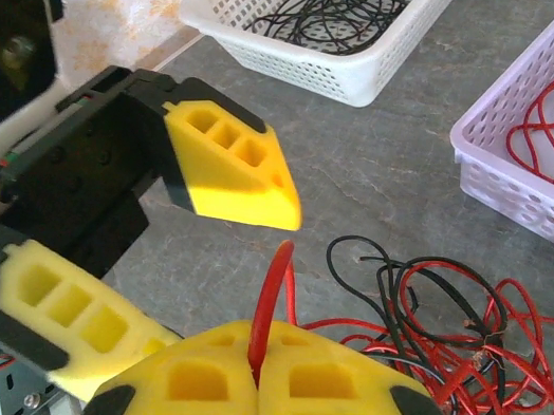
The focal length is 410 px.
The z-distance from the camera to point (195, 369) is 7.2 cm.
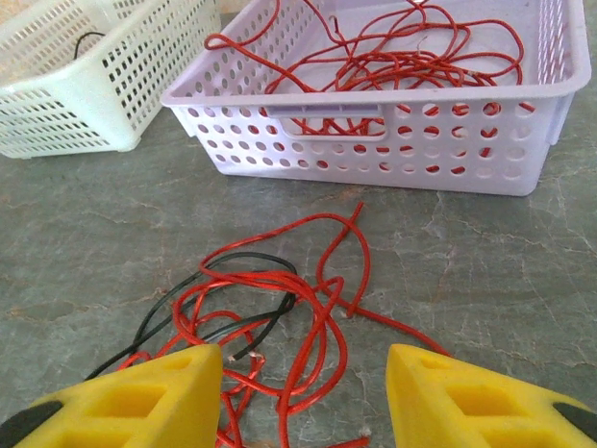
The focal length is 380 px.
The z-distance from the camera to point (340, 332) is 20.1 cm.
